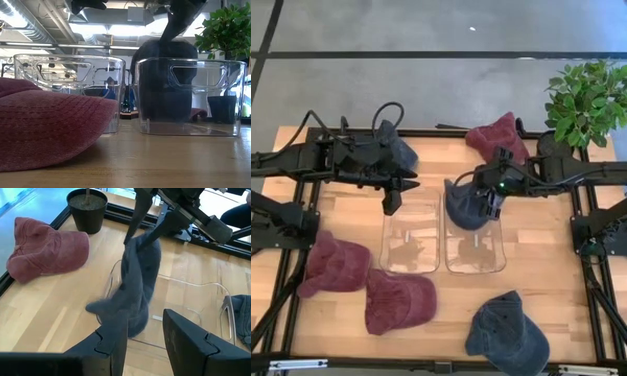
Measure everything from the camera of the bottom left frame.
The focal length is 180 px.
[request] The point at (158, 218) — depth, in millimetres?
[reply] It's 677 mm away.
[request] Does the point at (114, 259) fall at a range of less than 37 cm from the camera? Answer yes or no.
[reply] no
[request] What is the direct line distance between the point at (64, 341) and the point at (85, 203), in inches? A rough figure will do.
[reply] Looks like 16 in.
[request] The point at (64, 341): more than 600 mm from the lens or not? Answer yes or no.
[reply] no
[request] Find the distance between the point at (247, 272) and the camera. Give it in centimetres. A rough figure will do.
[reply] Estimated at 60 cm.
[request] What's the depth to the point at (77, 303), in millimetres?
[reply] It's about 452 mm away.
